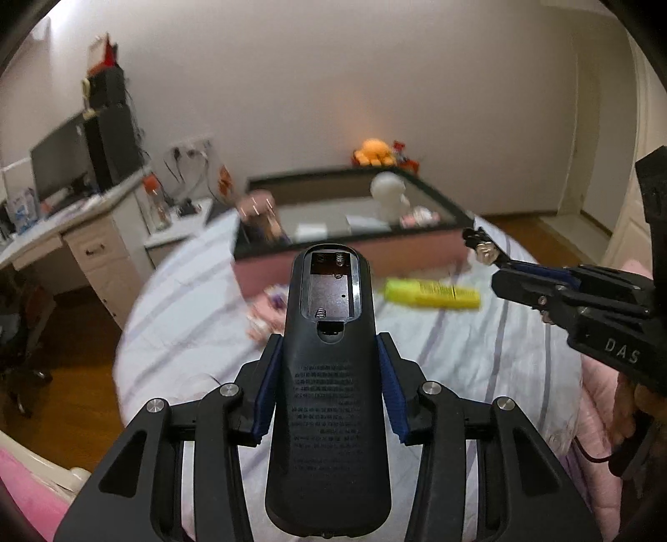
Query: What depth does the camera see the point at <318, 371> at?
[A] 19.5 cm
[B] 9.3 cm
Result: [B] 9.3 cm
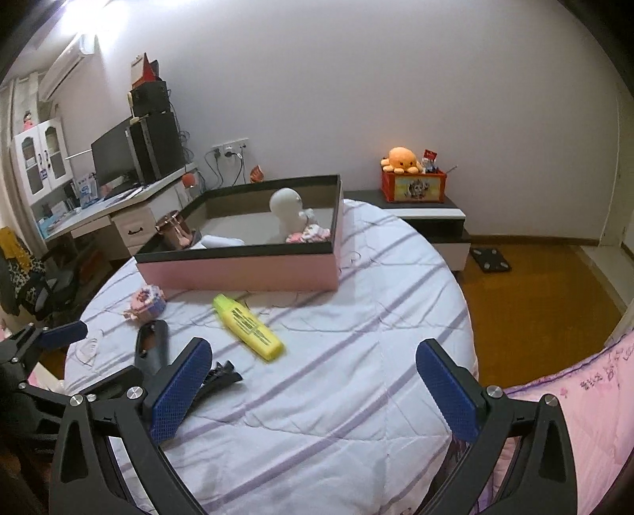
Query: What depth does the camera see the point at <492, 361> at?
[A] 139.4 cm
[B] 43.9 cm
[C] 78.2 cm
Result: [C] 78.2 cm
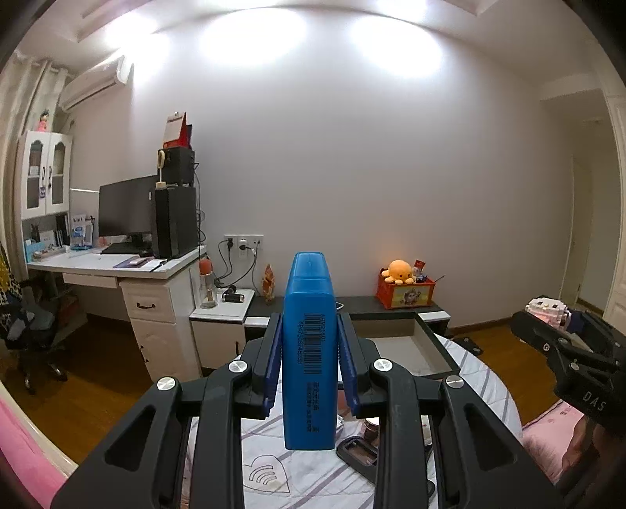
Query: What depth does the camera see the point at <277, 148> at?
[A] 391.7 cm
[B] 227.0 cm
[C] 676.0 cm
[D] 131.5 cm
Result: [D] 131.5 cm
